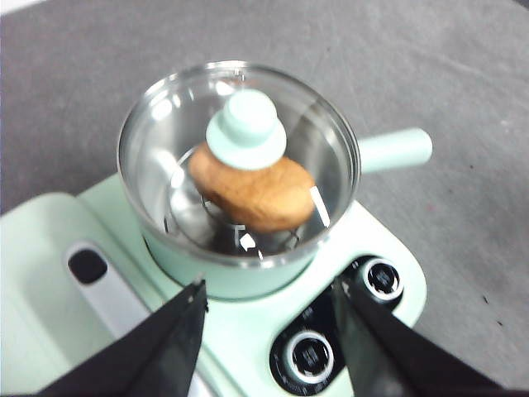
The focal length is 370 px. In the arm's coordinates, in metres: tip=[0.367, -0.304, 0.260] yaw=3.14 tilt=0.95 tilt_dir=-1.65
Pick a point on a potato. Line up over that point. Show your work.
Potato: at (257, 194)
Going straight down, the gripper lands at: (249, 374)
Error right in the picture: about -0.001 m
Error up in the picture: about 0.085 m
Picture right, in the arm's axes = (cos(yaw), sin(yaw)) = (cos(3.14), sin(3.14)) = (-1.000, 0.002)
Picture up, in the arm's axes = (-sin(yaw), cos(yaw)) = (-0.002, -1.000)
Move = error right * picture right + error up * picture up = -0.001 * (-1.000, 0.002) + 0.085 * (-0.002, -1.000) = (0.001, -0.085) m
New position = tip + move = (0.367, -0.304) + (0.001, -0.085) = (0.368, -0.389) m
Length of the move = sqrt(0.001^2 + (-0.085)^2) = 0.085 m
Already lined up (within 0.02 m)? 0.085 >= 0.02, so no
